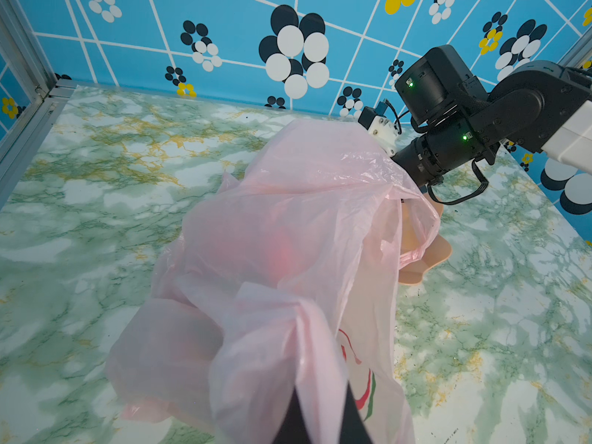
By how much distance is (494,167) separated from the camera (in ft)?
2.10

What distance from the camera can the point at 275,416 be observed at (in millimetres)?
85

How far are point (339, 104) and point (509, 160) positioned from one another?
547mm

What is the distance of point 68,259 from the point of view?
32.6cm

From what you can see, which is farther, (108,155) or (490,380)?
(108,155)

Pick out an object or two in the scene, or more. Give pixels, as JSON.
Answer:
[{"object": "flimsy plastic bag", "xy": [296, 230]}]

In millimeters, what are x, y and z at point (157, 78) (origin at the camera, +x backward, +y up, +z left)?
(-527, 277, 282)

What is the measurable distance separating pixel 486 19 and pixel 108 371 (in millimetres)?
846

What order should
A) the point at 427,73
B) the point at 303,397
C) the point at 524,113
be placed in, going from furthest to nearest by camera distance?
1. the point at 427,73
2. the point at 524,113
3. the point at 303,397

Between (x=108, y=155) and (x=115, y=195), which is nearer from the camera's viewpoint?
(x=115, y=195)

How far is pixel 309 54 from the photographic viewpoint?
0.52 meters

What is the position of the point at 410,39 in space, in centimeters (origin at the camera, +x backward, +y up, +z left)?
(-51.8, 38.8, -26.0)

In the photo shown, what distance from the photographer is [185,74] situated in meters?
0.53

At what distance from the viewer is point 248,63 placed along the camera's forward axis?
52.5cm

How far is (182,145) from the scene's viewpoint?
0.45m

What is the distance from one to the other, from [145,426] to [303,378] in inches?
10.66

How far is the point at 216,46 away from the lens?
0.49m

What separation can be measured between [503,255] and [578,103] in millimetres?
382
